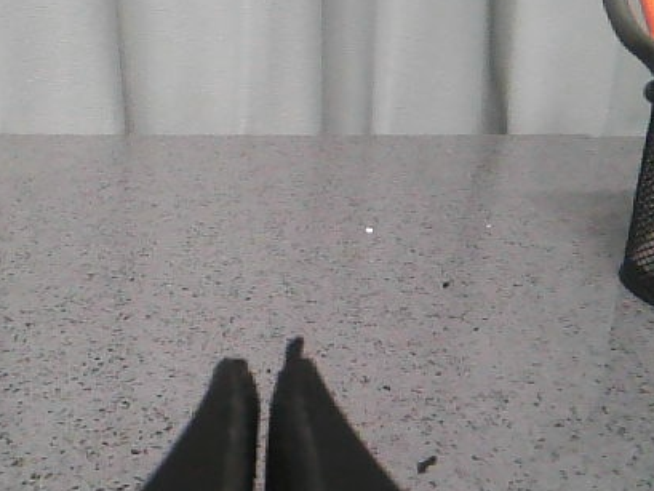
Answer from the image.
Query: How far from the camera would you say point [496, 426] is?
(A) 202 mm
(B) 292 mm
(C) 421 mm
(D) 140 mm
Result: B
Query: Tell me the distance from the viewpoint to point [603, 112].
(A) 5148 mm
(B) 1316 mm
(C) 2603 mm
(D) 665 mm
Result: D
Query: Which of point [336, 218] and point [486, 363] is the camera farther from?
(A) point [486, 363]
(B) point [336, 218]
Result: B
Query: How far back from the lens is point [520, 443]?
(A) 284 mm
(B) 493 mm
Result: A
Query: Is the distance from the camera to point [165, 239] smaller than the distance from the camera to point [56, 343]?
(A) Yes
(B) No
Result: B
